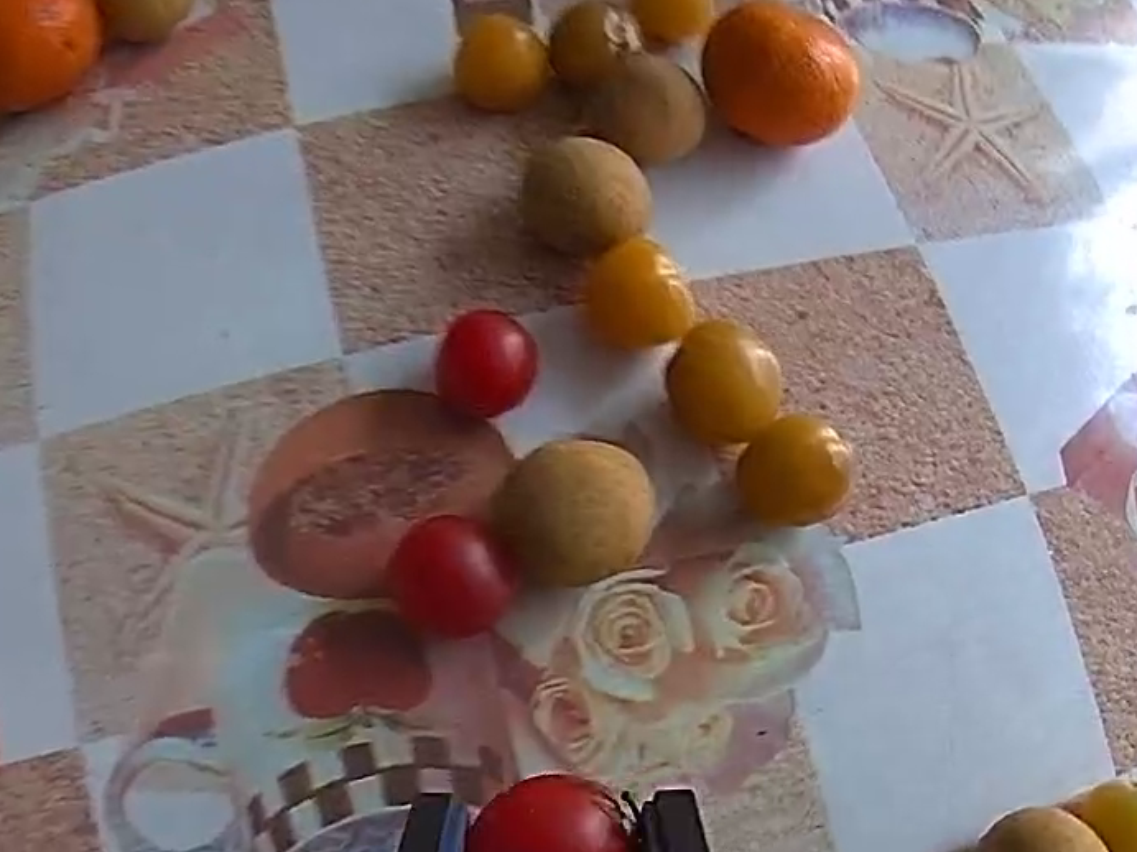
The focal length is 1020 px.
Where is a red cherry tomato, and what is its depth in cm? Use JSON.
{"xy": [486, 361], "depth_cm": 18.5}
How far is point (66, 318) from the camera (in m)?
0.199
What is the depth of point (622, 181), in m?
0.194
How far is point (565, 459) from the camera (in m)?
0.175
